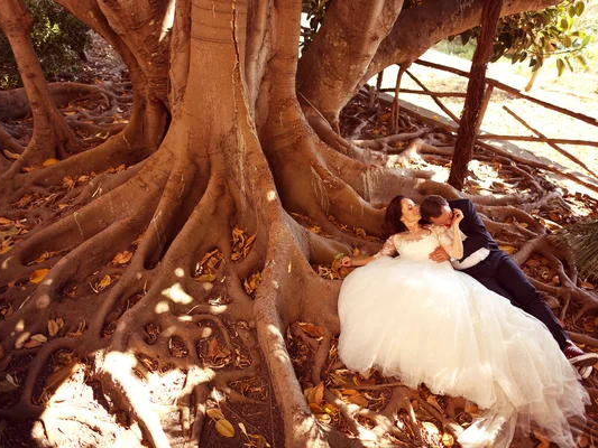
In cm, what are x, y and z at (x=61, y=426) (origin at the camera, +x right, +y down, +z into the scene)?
(-126, 107, 247)

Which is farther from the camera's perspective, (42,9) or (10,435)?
(42,9)

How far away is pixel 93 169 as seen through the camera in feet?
14.8

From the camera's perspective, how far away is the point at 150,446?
2.39 metres

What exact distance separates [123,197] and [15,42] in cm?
207

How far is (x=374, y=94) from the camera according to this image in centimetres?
747

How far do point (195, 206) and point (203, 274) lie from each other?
55cm

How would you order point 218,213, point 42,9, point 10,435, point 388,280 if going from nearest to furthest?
1. point 10,435
2. point 388,280
3. point 218,213
4. point 42,9

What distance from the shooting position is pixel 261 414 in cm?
262

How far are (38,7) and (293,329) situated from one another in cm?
684

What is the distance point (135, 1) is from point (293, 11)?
4.04ft

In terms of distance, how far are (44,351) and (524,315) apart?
297 centimetres

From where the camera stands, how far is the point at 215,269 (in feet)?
11.4

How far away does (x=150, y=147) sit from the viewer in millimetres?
4618

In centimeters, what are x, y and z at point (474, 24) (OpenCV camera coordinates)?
(210, -240, 549)

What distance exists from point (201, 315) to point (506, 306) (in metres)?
1.95

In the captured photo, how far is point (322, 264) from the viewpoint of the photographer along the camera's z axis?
3568 millimetres

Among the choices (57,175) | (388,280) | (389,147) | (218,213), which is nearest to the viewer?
(388,280)

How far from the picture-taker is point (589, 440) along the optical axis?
2717mm

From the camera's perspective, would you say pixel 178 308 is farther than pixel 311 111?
No

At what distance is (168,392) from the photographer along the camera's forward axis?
2670mm

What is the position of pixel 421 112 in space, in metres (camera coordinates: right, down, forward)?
(2.25, -2.05, 8.44)

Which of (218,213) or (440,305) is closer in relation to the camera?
(440,305)
